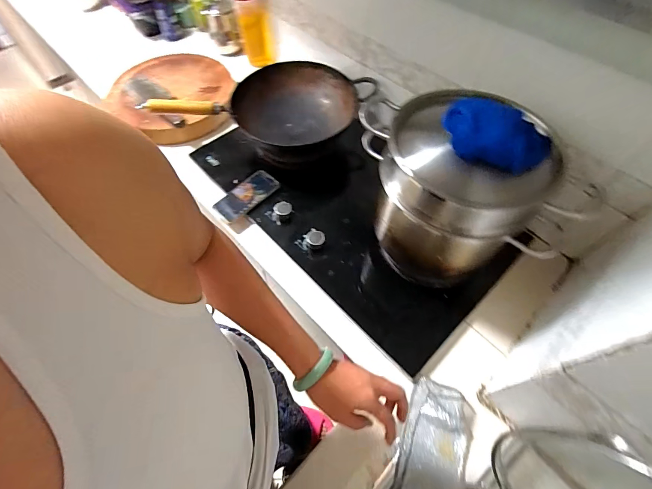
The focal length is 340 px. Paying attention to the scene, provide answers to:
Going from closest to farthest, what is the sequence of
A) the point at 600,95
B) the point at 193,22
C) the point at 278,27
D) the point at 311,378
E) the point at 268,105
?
the point at 311,378, the point at 600,95, the point at 268,105, the point at 278,27, the point at 193,22

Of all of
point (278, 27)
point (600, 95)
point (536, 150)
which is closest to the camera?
point (536, 150)

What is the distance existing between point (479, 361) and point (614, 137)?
1.499 feet

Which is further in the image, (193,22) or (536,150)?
(193,22)

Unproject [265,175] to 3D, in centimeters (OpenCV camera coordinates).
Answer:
(-15.6, -17.7, 86.1)

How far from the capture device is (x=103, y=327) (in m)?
0.159

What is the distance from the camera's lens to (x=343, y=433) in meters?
0.622

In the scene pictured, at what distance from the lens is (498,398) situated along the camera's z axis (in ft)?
2.064

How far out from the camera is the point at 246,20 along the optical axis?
1072 millimetres

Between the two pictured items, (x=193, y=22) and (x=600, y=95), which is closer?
(x=600, y=95)

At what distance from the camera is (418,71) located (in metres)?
0.788

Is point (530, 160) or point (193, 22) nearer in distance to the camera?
point (530, 160)

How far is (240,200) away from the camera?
820 millimetres

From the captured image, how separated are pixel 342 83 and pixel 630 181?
2.187ft

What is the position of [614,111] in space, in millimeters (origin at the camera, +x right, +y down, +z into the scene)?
(471, -219, 565)

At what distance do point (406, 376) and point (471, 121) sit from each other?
45.2 centimetres

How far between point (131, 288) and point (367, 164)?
0.800 m

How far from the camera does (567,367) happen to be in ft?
1.411

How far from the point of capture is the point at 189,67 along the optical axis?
1048 mm

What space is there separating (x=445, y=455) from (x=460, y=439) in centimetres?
3.7

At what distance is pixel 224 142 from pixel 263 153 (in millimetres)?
119

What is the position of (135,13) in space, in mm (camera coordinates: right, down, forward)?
(-688, -838, 1184)

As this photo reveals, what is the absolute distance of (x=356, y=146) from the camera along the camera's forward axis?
2.872 feet
